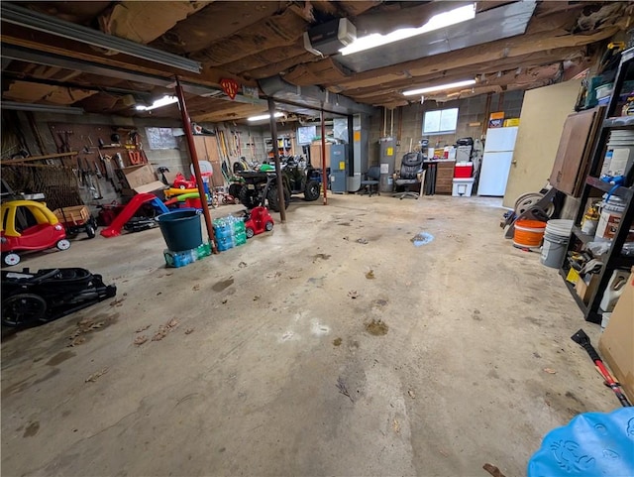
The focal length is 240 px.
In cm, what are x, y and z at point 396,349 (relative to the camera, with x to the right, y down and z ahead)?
(53, 74, 159)

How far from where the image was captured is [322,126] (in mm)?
5211

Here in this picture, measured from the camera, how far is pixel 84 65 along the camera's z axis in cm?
227

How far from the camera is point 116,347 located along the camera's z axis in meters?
1.75

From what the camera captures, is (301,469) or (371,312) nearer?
(301,469)

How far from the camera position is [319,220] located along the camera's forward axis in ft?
15.2

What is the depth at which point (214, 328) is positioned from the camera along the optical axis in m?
1.88

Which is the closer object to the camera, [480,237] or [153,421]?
[153,421]

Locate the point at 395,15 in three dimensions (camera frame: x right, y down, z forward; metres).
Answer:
(0.67, -1.88, 2.02)

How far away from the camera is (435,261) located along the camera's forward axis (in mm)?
2770

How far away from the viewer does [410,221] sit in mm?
4273

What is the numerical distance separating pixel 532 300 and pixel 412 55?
2905 mm

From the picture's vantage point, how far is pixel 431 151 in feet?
21.8

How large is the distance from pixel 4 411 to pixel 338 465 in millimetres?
1838

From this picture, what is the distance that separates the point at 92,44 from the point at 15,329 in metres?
2.41

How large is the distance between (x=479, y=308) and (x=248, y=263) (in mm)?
2418

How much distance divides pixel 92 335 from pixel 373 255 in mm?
2773

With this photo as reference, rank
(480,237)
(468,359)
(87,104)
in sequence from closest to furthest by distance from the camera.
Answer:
(468,359) → (480,237) → (87,104)

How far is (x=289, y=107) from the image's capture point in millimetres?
4895

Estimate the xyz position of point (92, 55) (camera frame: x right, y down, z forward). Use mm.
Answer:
(-1970, -1609, 2096)

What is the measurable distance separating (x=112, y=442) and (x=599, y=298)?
3111 millimetres

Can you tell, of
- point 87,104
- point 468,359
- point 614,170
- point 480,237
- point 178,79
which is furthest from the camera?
point 87,104
